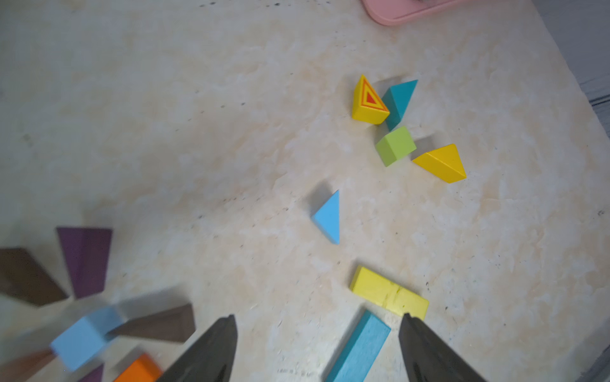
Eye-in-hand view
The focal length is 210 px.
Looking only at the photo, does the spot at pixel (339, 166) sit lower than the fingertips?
No.
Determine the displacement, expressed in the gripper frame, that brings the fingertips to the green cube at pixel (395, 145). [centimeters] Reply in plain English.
To get to the green cube at pixel (395, 145): 9.3 cm to the right, 3.3 cm up and 17.8 cm forward.
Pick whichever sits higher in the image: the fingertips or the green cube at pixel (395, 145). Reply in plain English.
The green cube at pixel (395, 145) is higher in the image.
